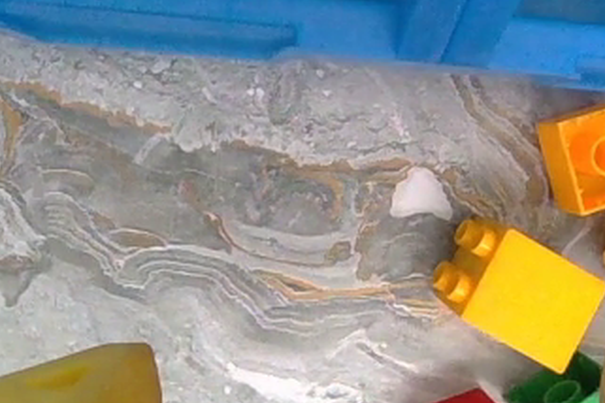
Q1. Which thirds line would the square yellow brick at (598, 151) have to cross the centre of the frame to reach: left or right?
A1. Left

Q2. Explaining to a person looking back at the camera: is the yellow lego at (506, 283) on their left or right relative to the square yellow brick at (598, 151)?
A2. Right

